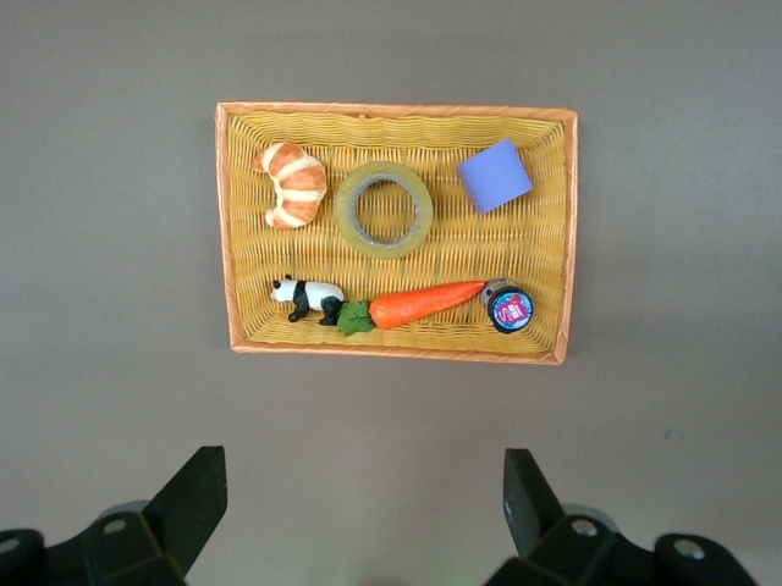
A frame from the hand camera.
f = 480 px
wrist view, fingers at the tape located at (x=375, y=171), up or down? Reply in plain English. For the fingers to point right at the tape located at (x=375, y=171), the wrist-cam view says move up.
Report the distance the tape located at (x=375, y=171) lies ahead of the fingertips along the gripper's heading. Report lengths in cm. Reply in plain English. Counting only the direction the gripper points, the tape located at (x=375, y=171) is ahead of the jaw tips by 38.5 cm.
